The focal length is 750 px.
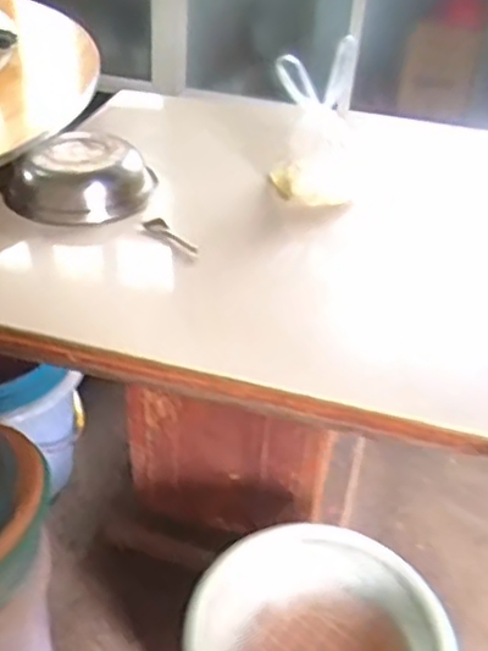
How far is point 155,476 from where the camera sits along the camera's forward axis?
1321 millimetres

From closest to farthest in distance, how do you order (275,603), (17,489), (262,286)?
(17,489), (275,603), (262,286)

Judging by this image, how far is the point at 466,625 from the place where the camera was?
1.40m

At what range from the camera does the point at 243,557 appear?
43.22 inches

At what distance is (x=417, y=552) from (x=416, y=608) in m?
0.50

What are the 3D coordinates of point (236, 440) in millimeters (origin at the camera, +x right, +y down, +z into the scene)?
(-15, 186, 1232)

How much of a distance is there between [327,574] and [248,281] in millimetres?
593

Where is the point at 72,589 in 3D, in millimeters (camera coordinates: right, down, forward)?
(-304, 465, 1326)

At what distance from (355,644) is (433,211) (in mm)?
701

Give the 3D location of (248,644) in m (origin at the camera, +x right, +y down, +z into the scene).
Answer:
(0.004, 0.441, 1.063)

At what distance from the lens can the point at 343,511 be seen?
1.47m

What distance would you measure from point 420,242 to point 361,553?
0.53 metres

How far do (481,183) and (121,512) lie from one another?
0.85 metres

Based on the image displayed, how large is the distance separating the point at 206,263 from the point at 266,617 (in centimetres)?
69.2

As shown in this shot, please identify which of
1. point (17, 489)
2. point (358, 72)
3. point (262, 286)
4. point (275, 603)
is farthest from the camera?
point (358, 72)

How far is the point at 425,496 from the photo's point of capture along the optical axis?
1605 mm

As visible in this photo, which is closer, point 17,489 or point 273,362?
point 17,489

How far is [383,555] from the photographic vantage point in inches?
41.82

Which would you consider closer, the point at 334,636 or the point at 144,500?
the point at 334,636

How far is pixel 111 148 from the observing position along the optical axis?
114.5 cm

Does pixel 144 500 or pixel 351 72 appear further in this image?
pixel 351 72

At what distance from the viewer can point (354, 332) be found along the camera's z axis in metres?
1.40

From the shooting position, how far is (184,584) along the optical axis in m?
1.42
